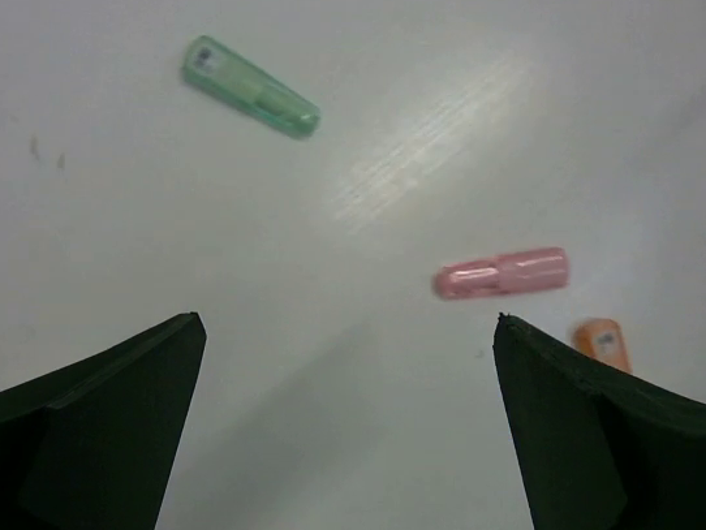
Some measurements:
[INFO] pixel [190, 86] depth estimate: 30.8 centimeters
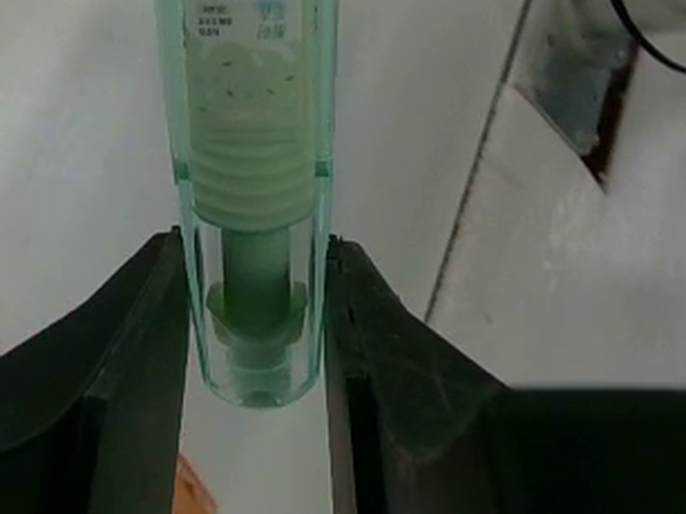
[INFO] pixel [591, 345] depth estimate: 56.1 centimeters
